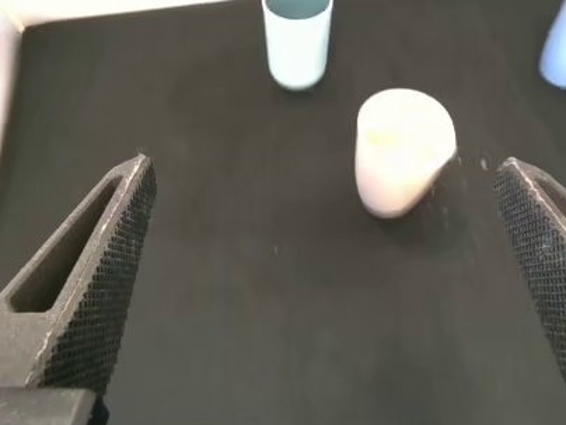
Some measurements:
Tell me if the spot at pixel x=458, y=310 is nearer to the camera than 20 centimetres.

Nope

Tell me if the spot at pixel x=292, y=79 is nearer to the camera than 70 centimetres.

Yep

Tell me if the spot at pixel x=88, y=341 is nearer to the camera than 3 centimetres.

Nope

